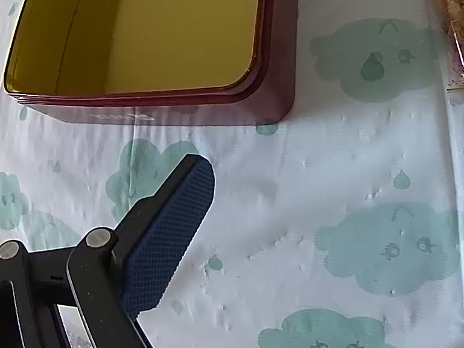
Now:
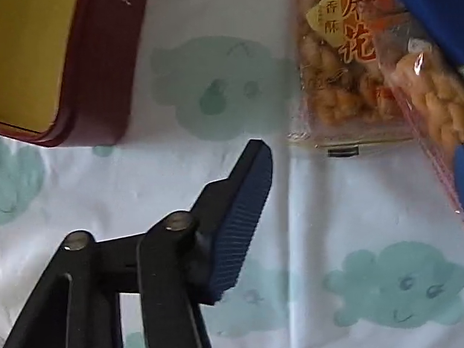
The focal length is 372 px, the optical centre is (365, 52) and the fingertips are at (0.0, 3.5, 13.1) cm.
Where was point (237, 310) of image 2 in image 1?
[409, 262]
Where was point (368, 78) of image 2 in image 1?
out of view
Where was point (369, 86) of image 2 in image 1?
out of view
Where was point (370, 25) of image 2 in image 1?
out of view
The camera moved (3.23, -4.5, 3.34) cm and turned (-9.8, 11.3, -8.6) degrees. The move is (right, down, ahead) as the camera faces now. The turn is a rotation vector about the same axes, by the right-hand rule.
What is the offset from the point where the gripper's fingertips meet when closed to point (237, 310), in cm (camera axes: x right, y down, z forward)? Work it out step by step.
Same point in image 1: (409, 262)
Lens distortion: too large to triangulate
Depth ≈ 12.4 cm
Right of the camera ≈ -5.5 cm
Down from the camera ≈ 11.1 cm
Offset = (right, down, depth) - fingertips = (-5.5, 11.1, 12.4) - (0.0, 3.5, 13.1) = (-5.5, 7.6, -0.7) cm
Would the fingertips close on that exact spot? no
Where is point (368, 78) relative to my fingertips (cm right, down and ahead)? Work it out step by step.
Same point in image 1: out of view, so can't triangulate
Depth ≈ 13.8 cm
Right of the camera = (x - centre x) × depth / focal length = (368 - 365) × 13.8 / 372 = 0.1 cm
Down from the camera = (y - centre y) × depth / focal length = (78 - 52) × 13.8 / 372 = 1.0 cm
Offset = (right, down, depth) - fingertips = (0.1, 1.0, 13.8) - (0.0, 3.5, 13.1) = (0.1, -2.5, 0.7) cm
Would the fingertips close on that exact spot? no
